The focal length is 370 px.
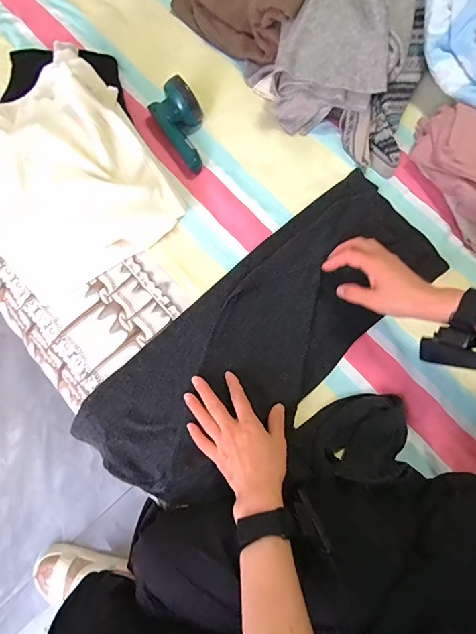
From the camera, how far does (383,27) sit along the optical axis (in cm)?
56.2

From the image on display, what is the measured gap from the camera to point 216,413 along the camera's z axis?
47.4 cm

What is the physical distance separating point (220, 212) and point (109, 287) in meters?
0.208

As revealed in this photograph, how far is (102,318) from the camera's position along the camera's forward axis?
1.758ft

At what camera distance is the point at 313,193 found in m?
0.596

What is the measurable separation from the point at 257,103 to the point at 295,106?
76mm

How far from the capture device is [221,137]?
2.056ft

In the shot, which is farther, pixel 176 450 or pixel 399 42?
pixel 399 42

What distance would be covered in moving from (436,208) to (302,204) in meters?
0.224

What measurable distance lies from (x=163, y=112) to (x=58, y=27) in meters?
0.304

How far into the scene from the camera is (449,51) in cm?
61.2

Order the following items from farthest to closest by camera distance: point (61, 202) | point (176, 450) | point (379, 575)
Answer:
1. point (61, 202)
2. point (176, 450)
3. point (379, 575)

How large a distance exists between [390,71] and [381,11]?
0.273 ft

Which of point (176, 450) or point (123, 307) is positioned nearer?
point (176, 450)

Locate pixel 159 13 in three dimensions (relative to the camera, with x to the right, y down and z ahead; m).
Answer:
(-0.148, -0.569, 0.702)

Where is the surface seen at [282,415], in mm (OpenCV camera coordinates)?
(57, 125, 477)

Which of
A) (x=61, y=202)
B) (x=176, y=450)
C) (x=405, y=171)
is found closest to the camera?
(x=176, y=450)

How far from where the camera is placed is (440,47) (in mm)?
614

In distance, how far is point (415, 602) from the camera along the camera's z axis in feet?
1.185

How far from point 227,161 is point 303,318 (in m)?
0.288

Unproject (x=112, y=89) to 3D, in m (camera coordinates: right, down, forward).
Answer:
(-0.191, -0.345, 0.567)

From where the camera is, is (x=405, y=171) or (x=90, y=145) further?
(x=405, y=171)

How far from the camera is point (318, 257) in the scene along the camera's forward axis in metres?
0.554
